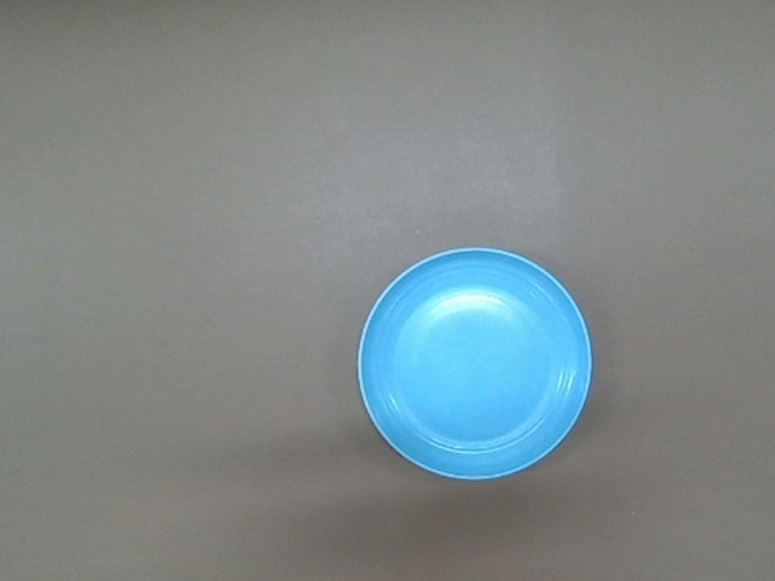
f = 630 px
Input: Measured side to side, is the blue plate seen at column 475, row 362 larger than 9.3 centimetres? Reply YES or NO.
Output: YES.
